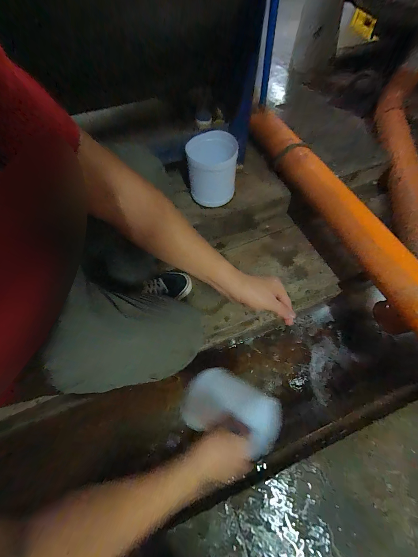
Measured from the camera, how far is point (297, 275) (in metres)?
0.719

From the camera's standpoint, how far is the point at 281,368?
0.796 meters

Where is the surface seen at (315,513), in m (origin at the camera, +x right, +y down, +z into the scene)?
(0.237, 0.523, 0.471)

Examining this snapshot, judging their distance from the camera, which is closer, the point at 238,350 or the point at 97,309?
the point at 97,309

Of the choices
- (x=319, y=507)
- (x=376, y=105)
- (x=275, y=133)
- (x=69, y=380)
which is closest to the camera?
(x=69, y=380)

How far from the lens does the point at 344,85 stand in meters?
1.133

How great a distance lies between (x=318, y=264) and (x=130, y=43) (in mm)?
1035

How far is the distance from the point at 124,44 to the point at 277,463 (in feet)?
4.638

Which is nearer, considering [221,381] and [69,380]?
[69,380]

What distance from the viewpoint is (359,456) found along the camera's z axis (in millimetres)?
515

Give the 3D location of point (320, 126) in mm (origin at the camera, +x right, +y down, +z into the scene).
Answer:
(650, -881, 1232)

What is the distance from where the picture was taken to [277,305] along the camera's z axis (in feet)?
1.201

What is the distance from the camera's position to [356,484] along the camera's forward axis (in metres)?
0.487

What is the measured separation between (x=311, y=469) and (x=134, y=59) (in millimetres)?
1435

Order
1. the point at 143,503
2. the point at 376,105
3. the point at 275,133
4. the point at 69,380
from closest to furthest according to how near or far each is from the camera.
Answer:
the point at 143,503 < the point at 69,380 < the point at 275,133 < the point at 376,105

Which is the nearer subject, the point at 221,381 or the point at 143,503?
the point at 143,503

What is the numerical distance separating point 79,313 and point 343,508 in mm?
697

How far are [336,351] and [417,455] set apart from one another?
0.337 m

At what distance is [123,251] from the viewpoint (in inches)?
20.70

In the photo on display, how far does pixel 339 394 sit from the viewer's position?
2.402 ft

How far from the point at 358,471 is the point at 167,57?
1408 mm

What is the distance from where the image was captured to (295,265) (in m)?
0.738

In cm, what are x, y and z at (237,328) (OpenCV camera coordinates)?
(9.0, 15.9, 67.4)
